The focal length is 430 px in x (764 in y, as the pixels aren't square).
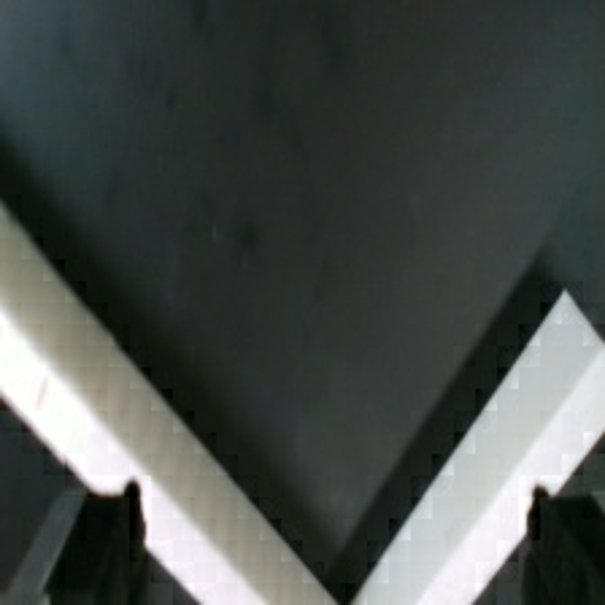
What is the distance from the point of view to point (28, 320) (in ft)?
0.576

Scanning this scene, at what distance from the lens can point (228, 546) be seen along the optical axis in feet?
0.666

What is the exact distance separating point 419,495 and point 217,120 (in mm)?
150

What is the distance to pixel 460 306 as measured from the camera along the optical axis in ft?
0.667

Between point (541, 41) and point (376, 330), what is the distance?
97 millimetres

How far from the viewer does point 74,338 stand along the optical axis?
7.41 inches

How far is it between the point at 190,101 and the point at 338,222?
2.77 inches

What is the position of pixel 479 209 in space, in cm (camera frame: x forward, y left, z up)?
(19.2, -7.7, 2.2)

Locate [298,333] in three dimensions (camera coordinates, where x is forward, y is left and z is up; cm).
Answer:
(20.6, 0.4, -1.0)

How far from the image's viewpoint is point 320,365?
210 mm

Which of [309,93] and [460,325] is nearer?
[309,93]

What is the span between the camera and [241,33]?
6.82 inches

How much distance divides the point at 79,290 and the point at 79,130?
0.042 m

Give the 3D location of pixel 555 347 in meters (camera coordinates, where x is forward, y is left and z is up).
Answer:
(0.195, -0.113, -0.013)

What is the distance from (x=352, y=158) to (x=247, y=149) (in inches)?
1.80

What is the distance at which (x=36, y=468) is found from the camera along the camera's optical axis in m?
0.222

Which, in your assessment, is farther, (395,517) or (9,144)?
(395,517)

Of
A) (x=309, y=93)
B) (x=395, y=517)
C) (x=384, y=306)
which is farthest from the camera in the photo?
(x=395, y=517)

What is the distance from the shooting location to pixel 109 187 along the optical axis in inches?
7.38

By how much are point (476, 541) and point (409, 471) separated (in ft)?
0.129

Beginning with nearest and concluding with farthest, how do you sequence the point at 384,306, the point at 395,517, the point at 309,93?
the point at 309,93 → the point at 384,306 → the point at 395,517

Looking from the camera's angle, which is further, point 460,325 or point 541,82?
point 460,325

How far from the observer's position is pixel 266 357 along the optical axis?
209 millimetres
